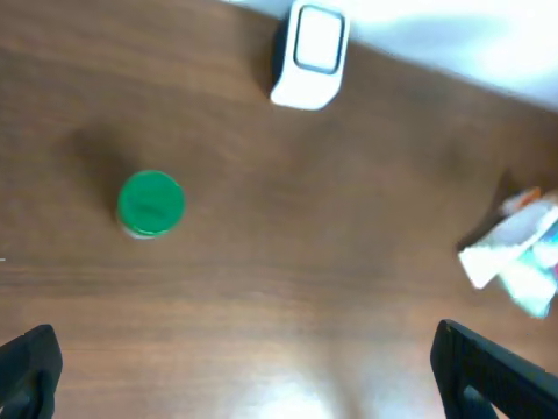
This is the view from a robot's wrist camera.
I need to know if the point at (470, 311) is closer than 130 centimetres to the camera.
Yes
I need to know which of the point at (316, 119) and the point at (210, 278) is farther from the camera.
The point at (316, 119)
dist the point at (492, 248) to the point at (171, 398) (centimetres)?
57 centimetres
